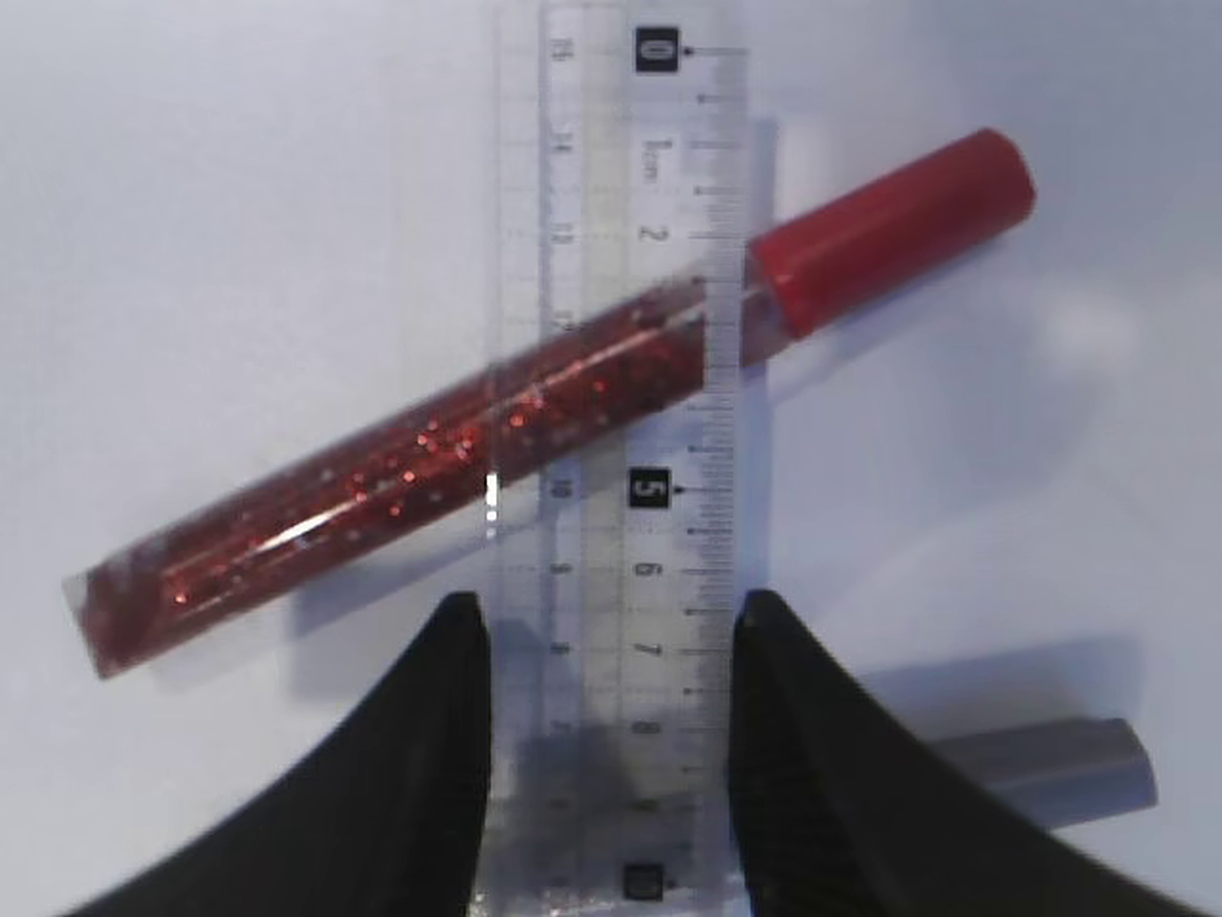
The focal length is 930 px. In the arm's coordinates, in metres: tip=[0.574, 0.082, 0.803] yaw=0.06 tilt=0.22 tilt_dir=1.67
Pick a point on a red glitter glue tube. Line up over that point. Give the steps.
Red glitter glue tube: pixel (384, 480)
Where the gripper would land: (605, 610)
Error right in the picture ≈ -0.028 m
Error up in the picture ≈ 0.018 m
Picture right, in the arm's axes = (cos(yaw), sin(yaw)) = (cos(0.06), sin(0.06)) = (0.998, 0.060)
Picture up, in the arm's axes = (-sin(yaw), cos(yaw)) = (-0.060, 0.998)
Move = error right × picture right + error up × picture up = -0.028 × (0.998, 0.060) + 0.018 × (-0.060, 0.998) = (-0.029, 0.016) m
Goal = tip + move = (0.574, 0.082) + (-0.029, 0.016) = (0.545, 0.098) m
Length of the move = √((-0.029)² + 0.016²) = 0.033 m
Lined up to begin with (within 0.02 m)? 0.033 ≥ 0.02, so no
